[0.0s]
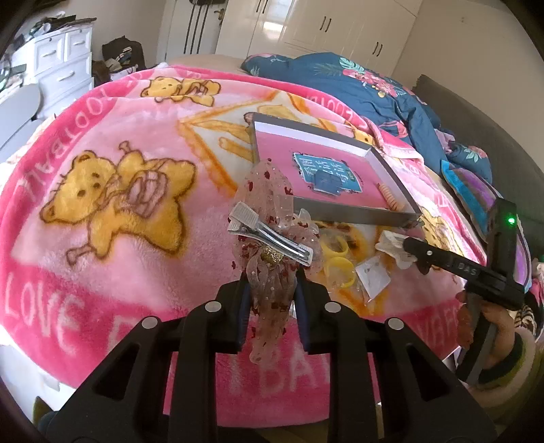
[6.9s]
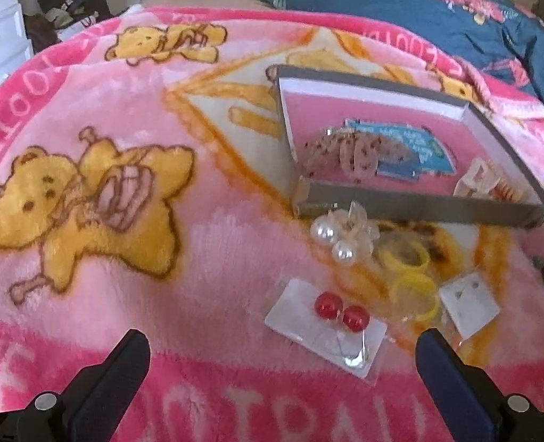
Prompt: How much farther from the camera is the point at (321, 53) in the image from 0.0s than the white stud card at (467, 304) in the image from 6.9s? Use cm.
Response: 46.0 cm

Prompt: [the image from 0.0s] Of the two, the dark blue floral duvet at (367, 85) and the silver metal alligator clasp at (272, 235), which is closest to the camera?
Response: the silver metal alligator clasp

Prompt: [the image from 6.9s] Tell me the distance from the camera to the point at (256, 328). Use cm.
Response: approximately 18.8 cm

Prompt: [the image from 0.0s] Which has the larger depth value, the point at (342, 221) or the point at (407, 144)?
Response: the point at (407, 144)

